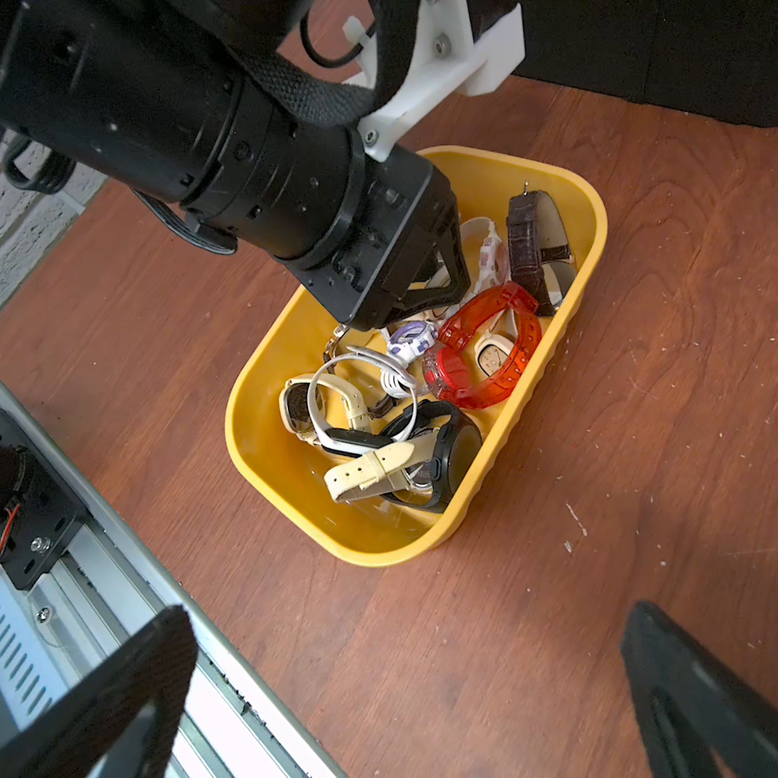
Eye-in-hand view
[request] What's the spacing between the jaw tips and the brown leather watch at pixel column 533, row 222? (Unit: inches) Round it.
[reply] 9 inches
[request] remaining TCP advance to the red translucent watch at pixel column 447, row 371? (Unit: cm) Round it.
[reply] 18 centimetres
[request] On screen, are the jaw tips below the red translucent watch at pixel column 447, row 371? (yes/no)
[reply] yes
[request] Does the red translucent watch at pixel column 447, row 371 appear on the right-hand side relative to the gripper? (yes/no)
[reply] yes
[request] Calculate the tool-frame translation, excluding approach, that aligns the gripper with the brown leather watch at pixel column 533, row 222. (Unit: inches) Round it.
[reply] 3 inches to the right, then 2 inches up
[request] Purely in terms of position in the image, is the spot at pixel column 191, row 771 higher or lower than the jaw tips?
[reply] lower
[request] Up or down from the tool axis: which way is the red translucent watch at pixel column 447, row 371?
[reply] down
